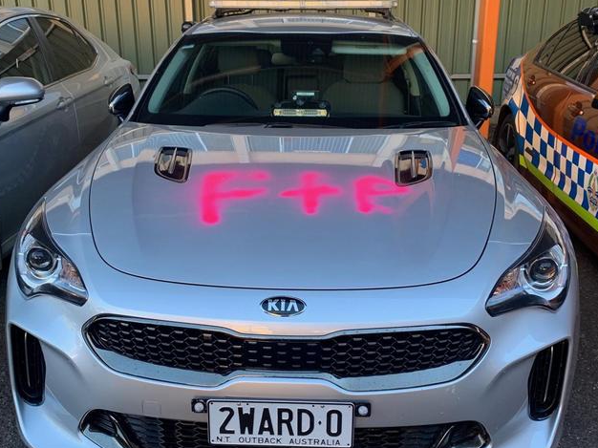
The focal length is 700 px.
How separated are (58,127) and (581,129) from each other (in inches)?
112

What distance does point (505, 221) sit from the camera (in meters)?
2.12

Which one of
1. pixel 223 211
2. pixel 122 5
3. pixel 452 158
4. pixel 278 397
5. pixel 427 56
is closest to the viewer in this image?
pixel 278 397

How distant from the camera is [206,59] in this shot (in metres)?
3.28

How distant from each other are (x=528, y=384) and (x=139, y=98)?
2.09 meters

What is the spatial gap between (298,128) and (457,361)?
1.37m

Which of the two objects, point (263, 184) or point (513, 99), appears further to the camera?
point (513, 99)

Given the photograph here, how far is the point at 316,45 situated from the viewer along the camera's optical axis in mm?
3234

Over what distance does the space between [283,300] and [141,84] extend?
6.40 metres

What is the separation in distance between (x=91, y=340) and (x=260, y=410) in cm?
48

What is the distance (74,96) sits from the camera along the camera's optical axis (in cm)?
415

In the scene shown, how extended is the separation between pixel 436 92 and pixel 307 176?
106 cm

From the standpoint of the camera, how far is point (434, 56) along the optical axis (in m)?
3.34

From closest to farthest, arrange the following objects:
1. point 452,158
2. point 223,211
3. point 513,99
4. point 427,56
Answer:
point 223,211 < point 452,158 < point 427,56 < point 513,99

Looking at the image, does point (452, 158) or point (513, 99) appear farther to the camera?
point (513, 99)

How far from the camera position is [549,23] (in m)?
7.71

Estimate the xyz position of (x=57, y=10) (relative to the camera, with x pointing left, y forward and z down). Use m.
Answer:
(2.57, 7.39, -2.27)

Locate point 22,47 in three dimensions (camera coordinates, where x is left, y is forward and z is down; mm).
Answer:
(1551, 3893, -991)

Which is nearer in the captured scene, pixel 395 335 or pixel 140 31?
pixel 395 335

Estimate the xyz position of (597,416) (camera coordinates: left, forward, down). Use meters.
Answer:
(-1.11, 2.59, 0.72)

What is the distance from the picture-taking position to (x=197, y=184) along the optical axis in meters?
2.32

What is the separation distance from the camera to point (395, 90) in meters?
3.14

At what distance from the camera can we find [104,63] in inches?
190
